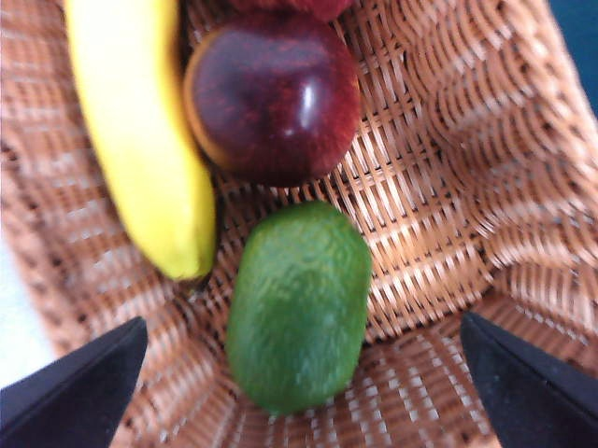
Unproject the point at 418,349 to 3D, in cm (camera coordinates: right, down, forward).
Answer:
(5.0, 5.6, 19.0)

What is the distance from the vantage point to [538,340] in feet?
0.528

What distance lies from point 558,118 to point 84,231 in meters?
0.171

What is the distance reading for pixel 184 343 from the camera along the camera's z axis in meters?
0.197

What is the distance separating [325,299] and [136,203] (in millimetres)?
81

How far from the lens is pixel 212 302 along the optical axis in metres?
0.201

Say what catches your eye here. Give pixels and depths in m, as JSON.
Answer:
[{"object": "basket", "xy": [439, 187], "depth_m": 0.186}, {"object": "avocado", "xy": [299, 309], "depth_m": 0.141}]

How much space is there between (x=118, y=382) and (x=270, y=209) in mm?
104

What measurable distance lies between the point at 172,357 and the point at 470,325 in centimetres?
13.1

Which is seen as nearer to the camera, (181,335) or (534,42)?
(534,42)

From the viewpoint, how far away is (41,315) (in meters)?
0.151

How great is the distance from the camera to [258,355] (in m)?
0.147

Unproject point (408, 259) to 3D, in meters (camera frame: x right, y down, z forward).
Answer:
(0.047, 0.016, 0.193)

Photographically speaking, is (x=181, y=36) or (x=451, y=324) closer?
(x=181, y=36)

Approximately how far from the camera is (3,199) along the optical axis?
0.150m

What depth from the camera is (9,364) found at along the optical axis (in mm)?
226

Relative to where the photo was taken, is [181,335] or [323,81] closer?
[323,81]

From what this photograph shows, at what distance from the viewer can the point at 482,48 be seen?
14.3 centimetres
